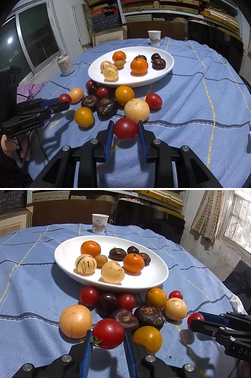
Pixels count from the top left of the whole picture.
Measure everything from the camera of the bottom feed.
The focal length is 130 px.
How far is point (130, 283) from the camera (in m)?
0.244
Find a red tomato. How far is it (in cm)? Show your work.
Position in the image: (109, 333)
Opposite edges: (99, 321), (118, 346)
Size in the image = sqrt((118 - 99)^2 + (346 - 321)^2) = 31 px
Actual size: about 2.8 cm
Distance from the camera = focal length * actual size / size in the image = 130 * 2.8 / 31 = 11.7 cm
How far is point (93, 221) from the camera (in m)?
0.468
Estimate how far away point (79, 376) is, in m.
0.065
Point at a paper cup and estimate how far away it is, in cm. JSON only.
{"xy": [99, 223], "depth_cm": 46.6}
